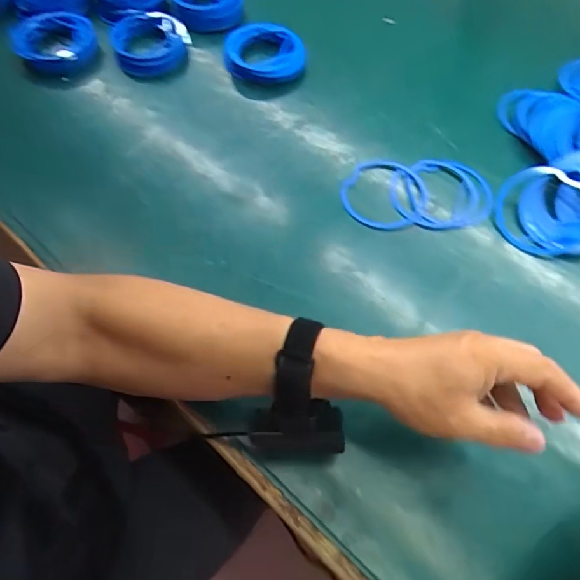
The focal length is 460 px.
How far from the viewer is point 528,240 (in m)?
0.498

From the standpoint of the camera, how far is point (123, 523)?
0.511 metres

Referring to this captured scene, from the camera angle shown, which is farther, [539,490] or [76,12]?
[76,12]

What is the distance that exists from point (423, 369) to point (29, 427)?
422 mm

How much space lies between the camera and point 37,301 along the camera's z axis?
308 mm

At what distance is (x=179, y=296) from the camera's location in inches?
13.57

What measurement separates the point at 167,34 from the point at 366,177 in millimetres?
345

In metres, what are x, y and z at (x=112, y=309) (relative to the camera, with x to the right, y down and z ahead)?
(-0.124, 0.014, 0.325)

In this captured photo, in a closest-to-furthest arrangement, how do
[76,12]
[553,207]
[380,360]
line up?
[380,360] → [553,207] → [76,12]

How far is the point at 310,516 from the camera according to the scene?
366 millimetres

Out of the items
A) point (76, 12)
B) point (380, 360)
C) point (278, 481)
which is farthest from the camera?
point (76, 12)

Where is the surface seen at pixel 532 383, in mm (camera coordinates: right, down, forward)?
(158, 61, 298)

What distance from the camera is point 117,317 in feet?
1.068

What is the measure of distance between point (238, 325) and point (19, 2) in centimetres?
61.1

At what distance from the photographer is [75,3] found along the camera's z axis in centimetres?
63.5

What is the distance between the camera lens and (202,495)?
0.579 m

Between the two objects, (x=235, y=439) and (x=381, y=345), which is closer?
(x=381, y=345)

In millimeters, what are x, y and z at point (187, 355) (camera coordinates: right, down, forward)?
(-72, 46, 327)

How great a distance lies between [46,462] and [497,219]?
1.765ft

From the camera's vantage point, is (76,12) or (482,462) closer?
(482,462)

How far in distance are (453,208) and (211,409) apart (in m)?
0.330

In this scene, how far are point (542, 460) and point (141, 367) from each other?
0.341m

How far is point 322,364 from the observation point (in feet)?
1.010
